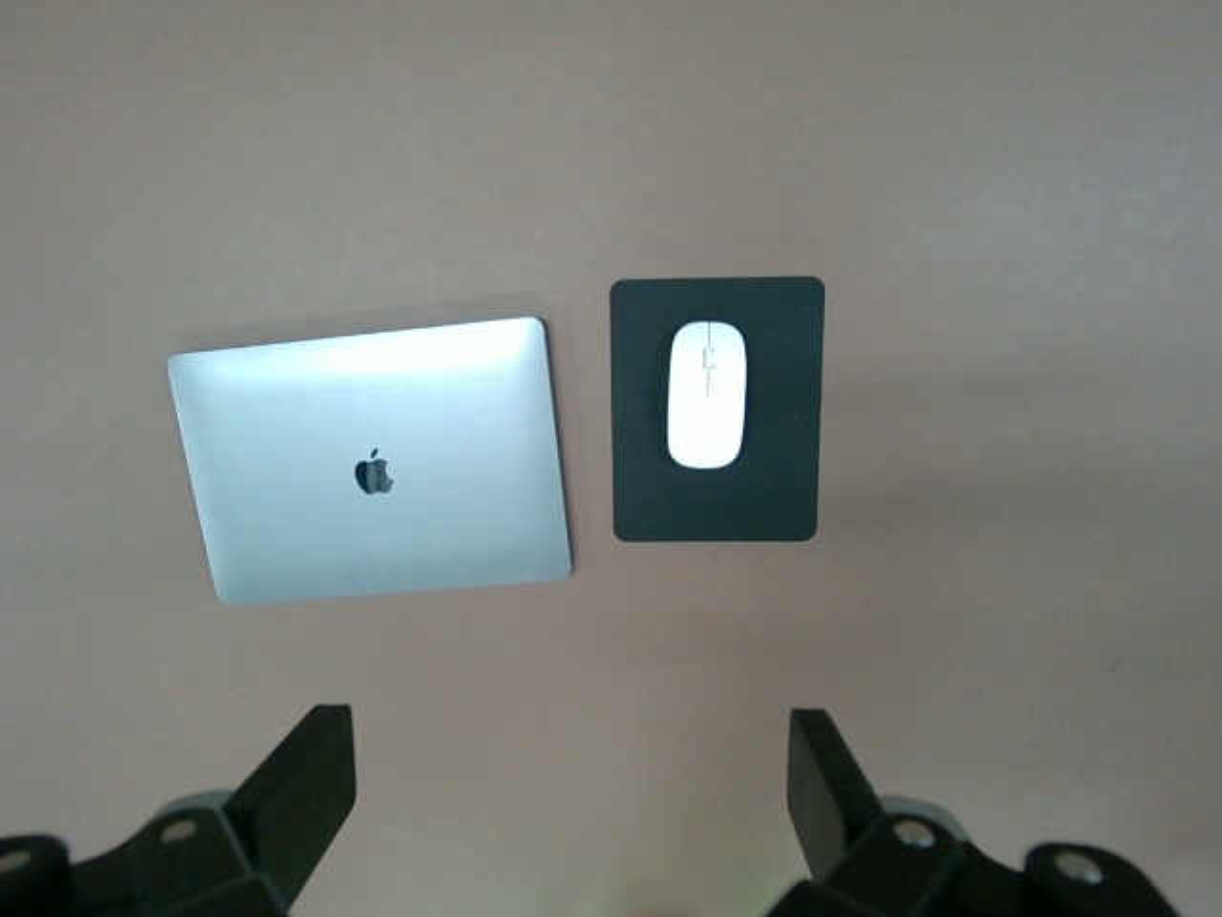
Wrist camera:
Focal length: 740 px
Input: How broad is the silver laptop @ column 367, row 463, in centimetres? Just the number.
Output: 21.1
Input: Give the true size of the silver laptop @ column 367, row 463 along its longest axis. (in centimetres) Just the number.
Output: 30.3
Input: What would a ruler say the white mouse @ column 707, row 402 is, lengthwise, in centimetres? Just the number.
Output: 11.2
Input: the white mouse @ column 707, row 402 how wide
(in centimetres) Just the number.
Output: 5.8
